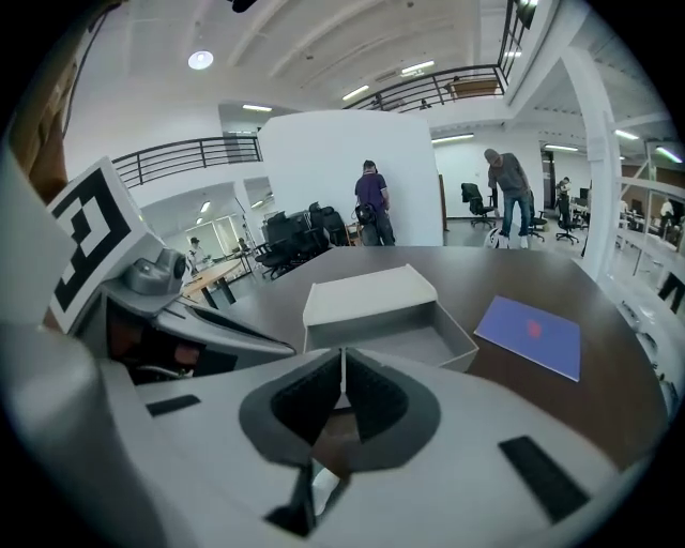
Taking depth into account, what's the distance between the surface at 462,171 and the surface at 262,154? Answer: 5.49m
Tell me the distance between the camera and the surface at 462,171. Answer: 3.43m
Estimate depth: the surface at 394,143. Answer: 2.02m
Is the surface at 404,258 less than 1m from the camera? Answer: yes
Do you think the surface at 221,299 or the surface at 332,316 is closer to the camera? Answer: the surface at 332,316
Estimate how far the surface at 221,299 lies from the surface at 394,143 in the physical scene. Answer: 4.25m
How far away from the viewer does the surface at 262,154 sit? Answer: 3.52m
distance from the surface at 332,316 to the surface at 404,258? Answer: 0.46m
